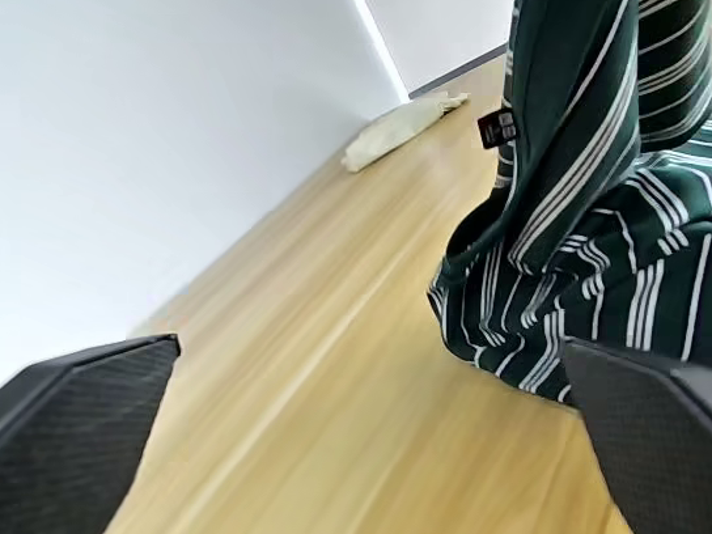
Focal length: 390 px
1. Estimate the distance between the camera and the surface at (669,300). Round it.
approx. 6 inches
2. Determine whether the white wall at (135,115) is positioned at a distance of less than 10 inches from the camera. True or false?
false
